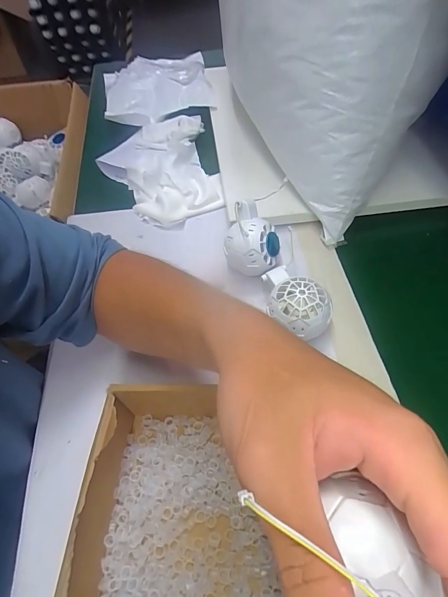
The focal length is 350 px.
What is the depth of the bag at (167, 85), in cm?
62.9
